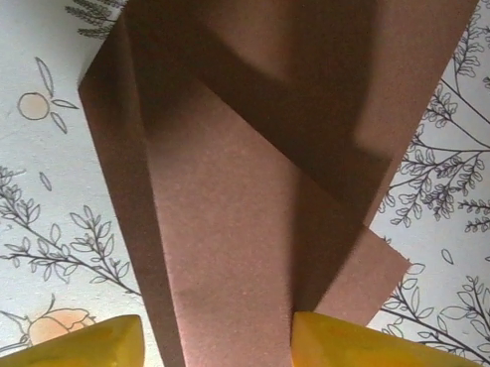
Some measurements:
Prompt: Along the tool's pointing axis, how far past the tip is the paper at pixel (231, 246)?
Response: 0.7 in

